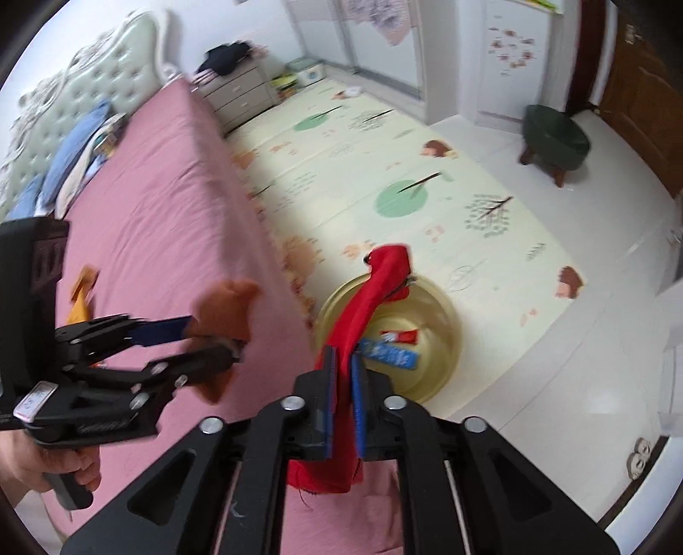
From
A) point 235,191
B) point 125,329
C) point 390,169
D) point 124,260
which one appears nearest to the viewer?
point 125,329

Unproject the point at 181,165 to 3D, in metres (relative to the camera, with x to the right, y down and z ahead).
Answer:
(-0.348, -0.265, 0.451)

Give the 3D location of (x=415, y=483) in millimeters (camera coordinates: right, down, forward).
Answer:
(17, 45, 45)

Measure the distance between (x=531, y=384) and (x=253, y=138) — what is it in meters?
1.672

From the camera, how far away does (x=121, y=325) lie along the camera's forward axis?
0.138 metres

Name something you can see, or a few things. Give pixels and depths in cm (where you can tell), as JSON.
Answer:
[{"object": "blue wrapper", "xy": [389, 354], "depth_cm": 65.6}, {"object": "red wrapper", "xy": [401, 337], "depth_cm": 68.6}, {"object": "green stool", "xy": [555, 137]}, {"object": "patterned play mat", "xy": [406, 184], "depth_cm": 90.2}, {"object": "bin", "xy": [444, 316], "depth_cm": 49.0}, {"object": "pink bed", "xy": [162, 205], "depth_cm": 40.2}]

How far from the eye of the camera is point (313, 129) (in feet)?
3.794

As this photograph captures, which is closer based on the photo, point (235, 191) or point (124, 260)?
point (124, 260)

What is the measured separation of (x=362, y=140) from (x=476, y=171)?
516 mm

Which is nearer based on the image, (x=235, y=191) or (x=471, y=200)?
(x=235, y=191)

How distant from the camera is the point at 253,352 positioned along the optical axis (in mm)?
264

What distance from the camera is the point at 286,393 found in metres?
0.250

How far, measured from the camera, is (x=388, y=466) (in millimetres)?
293

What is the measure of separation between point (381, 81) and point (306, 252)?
3.382ft

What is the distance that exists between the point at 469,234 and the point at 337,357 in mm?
815

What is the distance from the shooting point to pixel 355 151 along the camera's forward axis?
3.362 ft

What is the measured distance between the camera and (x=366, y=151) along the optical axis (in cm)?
101.1

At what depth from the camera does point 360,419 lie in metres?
0.074
